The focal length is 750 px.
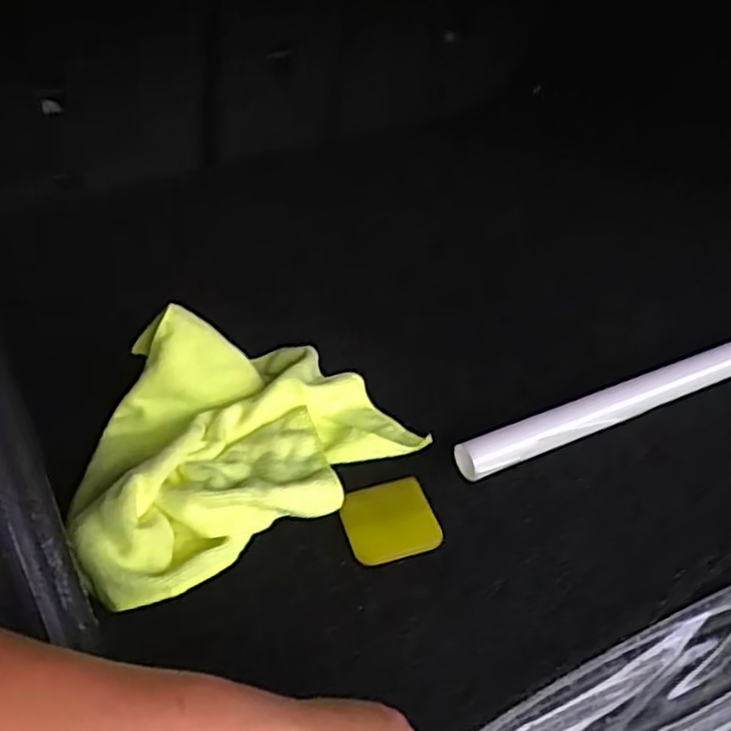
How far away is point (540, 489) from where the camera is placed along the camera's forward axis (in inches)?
22.62

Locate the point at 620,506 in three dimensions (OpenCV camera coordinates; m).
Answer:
(0.187, 0.104, 0.547)

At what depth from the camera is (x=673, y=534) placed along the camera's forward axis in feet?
1.708

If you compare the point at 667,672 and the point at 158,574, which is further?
the point at 158,574

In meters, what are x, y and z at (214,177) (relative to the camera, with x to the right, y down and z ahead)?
(-0.237, -0.294, 1.171)

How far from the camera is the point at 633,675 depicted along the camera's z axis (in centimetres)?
42.3

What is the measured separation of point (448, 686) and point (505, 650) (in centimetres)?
4.2

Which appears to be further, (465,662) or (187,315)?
(187,315)

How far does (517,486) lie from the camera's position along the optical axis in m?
0.581

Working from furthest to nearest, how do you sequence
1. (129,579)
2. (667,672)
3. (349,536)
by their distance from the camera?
1. (349,536)
2. (129,579)
3. (667,672)

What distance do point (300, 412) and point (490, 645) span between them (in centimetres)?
24.8

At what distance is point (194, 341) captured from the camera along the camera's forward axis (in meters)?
0.652

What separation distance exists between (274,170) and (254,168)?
4.4 centimetres

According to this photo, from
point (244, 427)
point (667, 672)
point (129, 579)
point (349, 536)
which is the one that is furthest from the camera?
point (244, 427)

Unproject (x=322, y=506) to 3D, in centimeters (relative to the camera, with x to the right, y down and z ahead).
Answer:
(-3.1, 10.3, 54.2)

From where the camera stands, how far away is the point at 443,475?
0.589 meters

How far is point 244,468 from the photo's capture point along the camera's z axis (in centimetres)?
57.4

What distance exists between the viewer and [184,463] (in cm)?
56.5

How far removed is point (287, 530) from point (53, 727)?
1.016ft

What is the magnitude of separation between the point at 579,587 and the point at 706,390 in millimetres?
260

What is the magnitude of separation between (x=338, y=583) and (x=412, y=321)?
36.1 centimetres

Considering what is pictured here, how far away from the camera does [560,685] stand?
0.416 metres

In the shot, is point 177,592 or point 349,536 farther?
point 349,536
